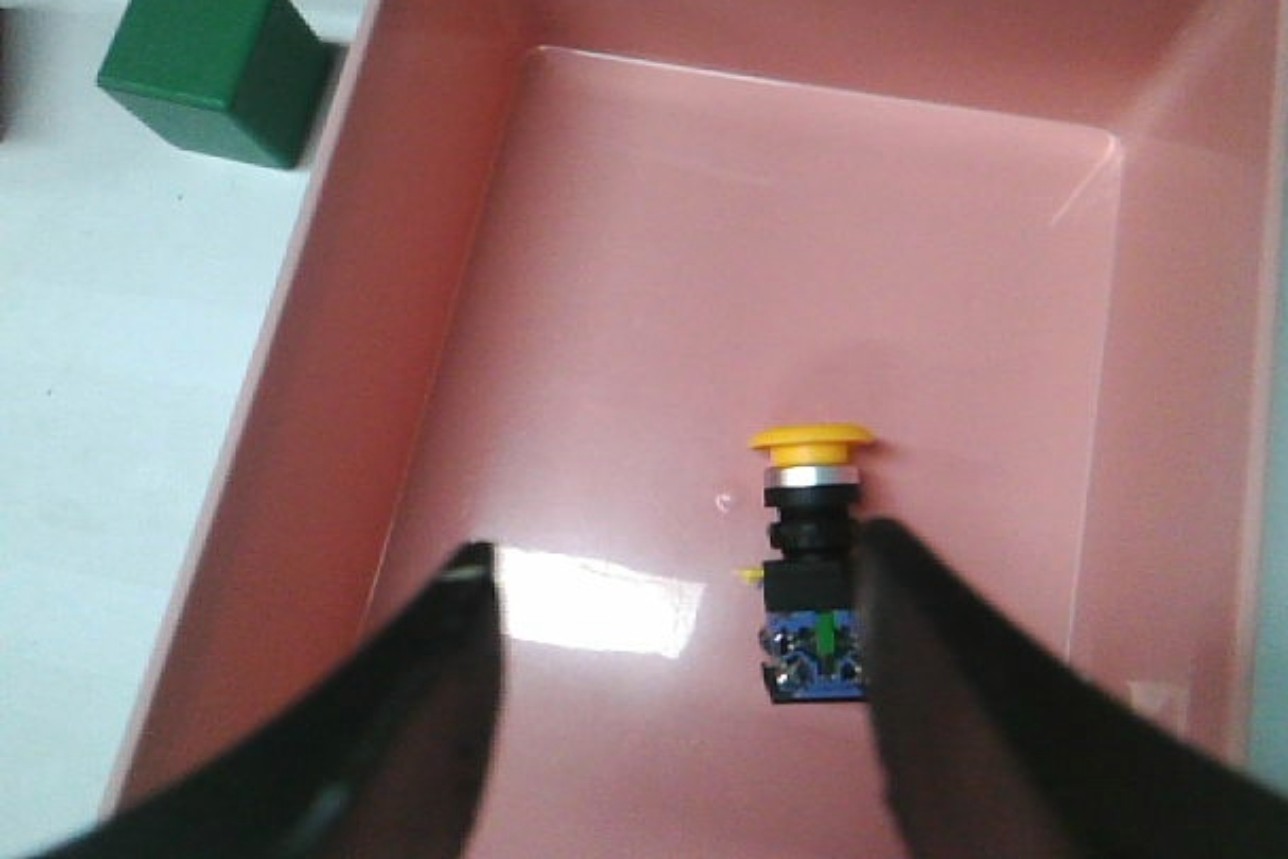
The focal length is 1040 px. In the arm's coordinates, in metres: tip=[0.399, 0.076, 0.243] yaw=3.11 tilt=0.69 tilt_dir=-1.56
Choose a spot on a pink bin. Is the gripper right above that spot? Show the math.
Pink bin: pixel (709, 153)
Going straight down, the gripper lands at: (723, 660)
Gap right in the picture ≈ 0.001 m
Gap up in the picture ≈ 0.171 m
Picture right, in the arm's axes = (cos(yaw), sin(yaw)) = (cos(3.11), sin(3.11)) = (-1.000, 0.032)
Picture up, in the arm's axes = (-sin(yaw), cos(yaw)) = (-0.032, -1.000)
Move = gap right · picture right + gap up · picture up = 0.001 · (-1.000, 0.032) + 0.171 · (-0.032, -1.000) = (-0.006, -0.171) m
Target = tip + move = (0.399, 0.076) + (-0.006, -0.171) = (0.393, -0.095) m
Length of the move = √((-0.006)² + (-0.171)²) = 0.171 m
Lined up (within 0.02 m)? 0.171 ≥ 0.02, so no
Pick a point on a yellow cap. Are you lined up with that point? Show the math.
Yellow cap: pixel (794, 444)
Going straight down, the gripper lands at: (723, 660)
Gap right in the picture ≈ 0.023 m
Gap up in the picture ≈ 0.060 m
Picture right, in the arm's axes = (cos(yaw), sin(yaw)) = (cos(3.11), sin(3.11)) = (-1.000, 0.032)
Picture up, in the arm's axes = (-sin(yaw), cos(yaw)) = (-0.032, -1.000)
Move = gap right · picture right + gap up · picture up = 0.023 · (-1.000, 0.032) + 0.060 · (-0.032, -1.000) = (-0.025, -0.059) m
Target = tip + move = (0.399, 0.076) + (-0.025, -0.059) = (0.374, 0.017) m
Length of the move = √((-0.025)² + (-0.059)²) = 0.064 m
Lined up (within 0.02 m)? 0.064 ≥ 0.02, so no
